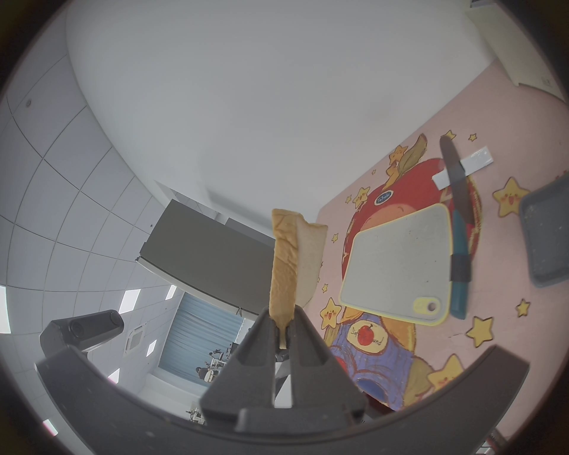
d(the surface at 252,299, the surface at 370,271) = 839mm
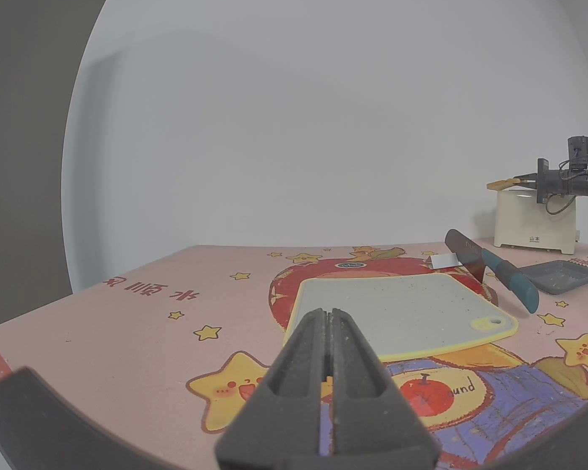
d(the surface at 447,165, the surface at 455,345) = 587mm
